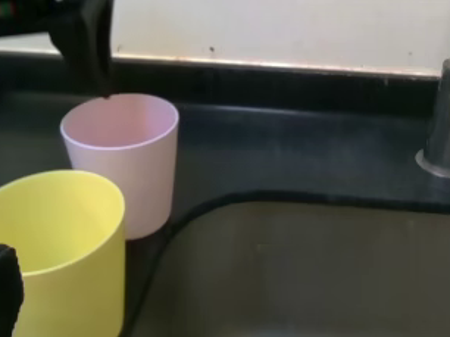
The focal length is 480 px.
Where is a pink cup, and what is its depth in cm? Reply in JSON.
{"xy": [121, 128], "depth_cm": 34.6}
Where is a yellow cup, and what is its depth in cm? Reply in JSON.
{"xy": [52, 214], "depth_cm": 26.0}
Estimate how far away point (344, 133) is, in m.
0.46
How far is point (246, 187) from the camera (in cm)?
38.1
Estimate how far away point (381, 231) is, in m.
0.37
